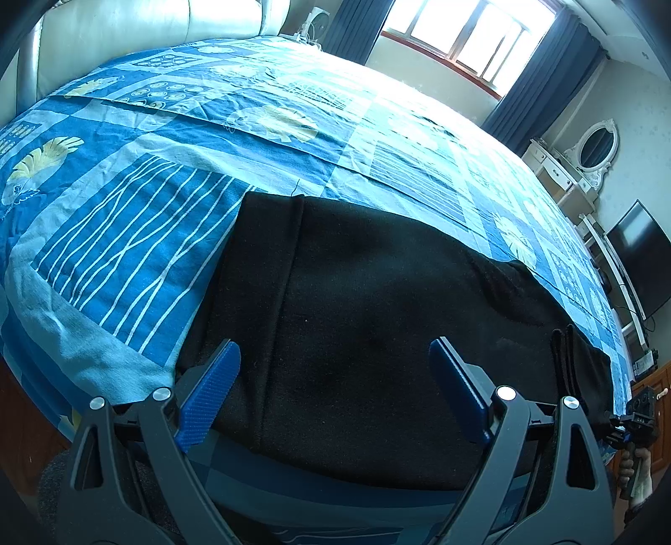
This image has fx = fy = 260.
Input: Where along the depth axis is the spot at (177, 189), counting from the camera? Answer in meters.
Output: 0.18 m
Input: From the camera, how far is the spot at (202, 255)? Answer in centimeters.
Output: 16 cm
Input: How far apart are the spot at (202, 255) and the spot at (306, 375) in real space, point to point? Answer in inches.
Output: 4 in
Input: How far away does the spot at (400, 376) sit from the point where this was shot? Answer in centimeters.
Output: 13 cm
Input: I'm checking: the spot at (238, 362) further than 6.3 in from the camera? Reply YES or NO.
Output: NO
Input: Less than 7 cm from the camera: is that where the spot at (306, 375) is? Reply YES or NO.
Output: NO
